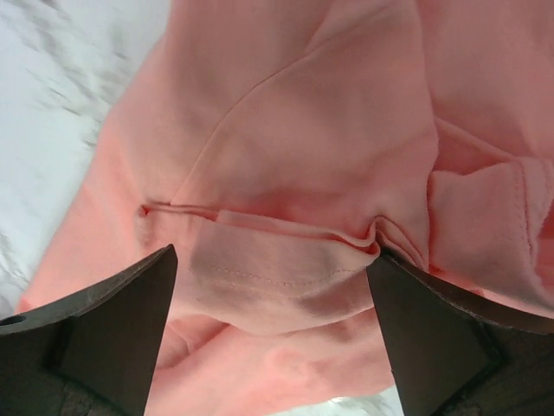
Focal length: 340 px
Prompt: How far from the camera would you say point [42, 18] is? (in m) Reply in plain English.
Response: Point [42, 18] has a depth from the camera of 0.147 metres.

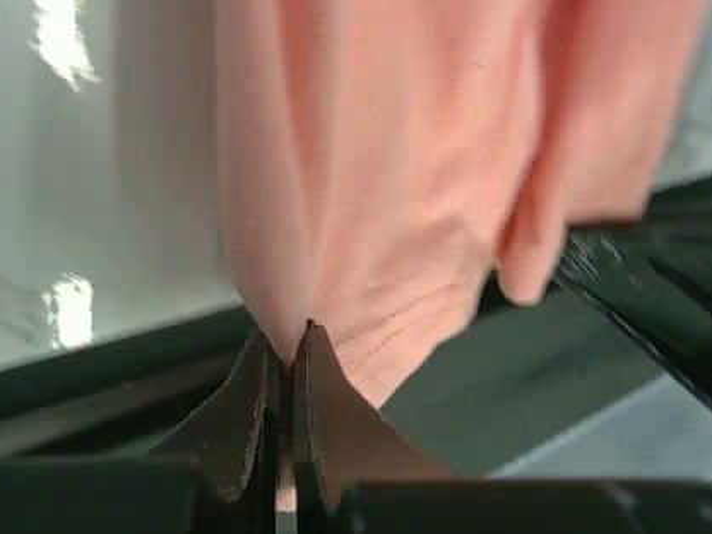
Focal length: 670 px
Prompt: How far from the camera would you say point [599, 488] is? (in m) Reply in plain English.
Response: Point [599, 488] has a depth from the camera of 0.034 metres.

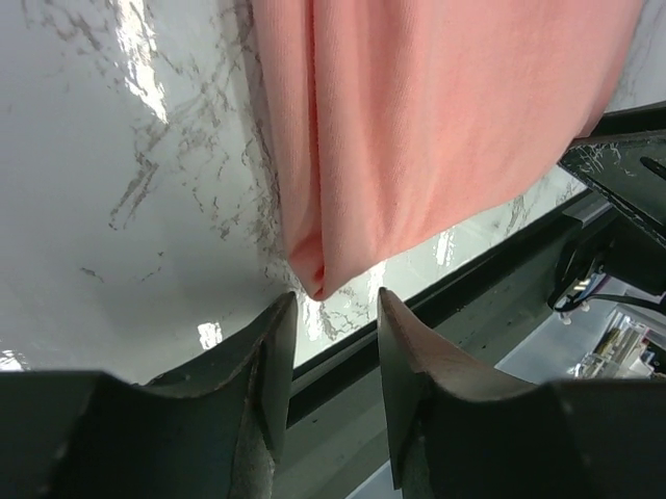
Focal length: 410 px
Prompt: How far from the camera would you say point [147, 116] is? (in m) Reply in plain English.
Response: Point [147, 116] has a depth from the camera of 0.091 metres.

